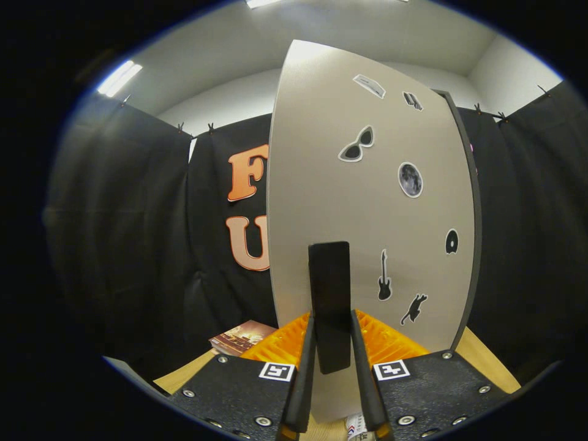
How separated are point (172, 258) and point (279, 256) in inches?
39.17

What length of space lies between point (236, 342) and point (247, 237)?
557 millimetres

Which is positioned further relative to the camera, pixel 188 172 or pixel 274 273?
pixel 188 172

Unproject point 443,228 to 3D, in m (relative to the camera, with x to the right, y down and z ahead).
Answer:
(0.205, 0.010, 0.223)

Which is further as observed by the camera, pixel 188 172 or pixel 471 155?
pixel 188 172

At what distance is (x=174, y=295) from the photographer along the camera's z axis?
0.827 meters

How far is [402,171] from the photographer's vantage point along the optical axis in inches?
8.09

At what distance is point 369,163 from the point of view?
0.192 metres

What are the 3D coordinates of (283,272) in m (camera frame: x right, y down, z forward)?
(-0.009, 0.049, 0.160)

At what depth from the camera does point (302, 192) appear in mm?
170

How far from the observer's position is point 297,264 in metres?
0.163

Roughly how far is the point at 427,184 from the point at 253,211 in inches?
32.58

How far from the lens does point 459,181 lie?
0.239 metres

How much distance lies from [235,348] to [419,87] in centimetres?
94.3

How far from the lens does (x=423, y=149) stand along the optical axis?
0.718 ft

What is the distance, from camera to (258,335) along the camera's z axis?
25.00 inches

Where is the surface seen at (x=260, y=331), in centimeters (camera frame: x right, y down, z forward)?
(-15.5, 49.0, 66.9)

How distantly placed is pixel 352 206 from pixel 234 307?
1.063 meters

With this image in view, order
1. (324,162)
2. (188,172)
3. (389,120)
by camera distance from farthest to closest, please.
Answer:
(188,172), (389,120), (324,162)

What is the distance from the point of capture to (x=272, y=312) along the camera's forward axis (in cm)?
90.7

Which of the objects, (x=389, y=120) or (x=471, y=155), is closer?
(x=389, y=120)

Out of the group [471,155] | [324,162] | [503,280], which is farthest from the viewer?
[503,280]

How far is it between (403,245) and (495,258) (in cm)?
90.2
